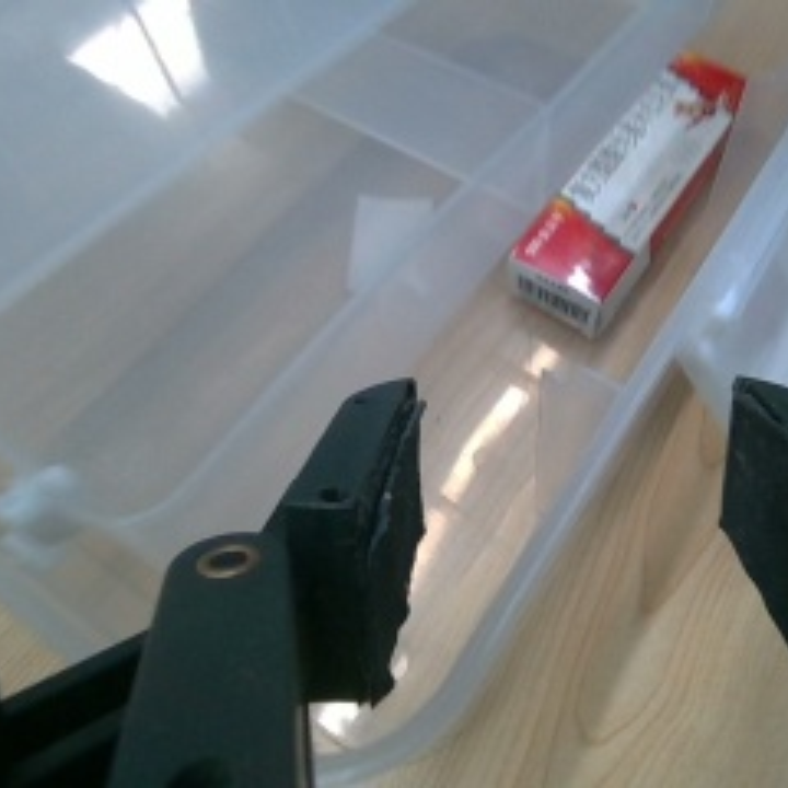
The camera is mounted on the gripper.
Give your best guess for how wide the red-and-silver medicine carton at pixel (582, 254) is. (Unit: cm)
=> around 4.3 centimeters
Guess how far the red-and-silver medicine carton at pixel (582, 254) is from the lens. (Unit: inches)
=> around 10.3 inches
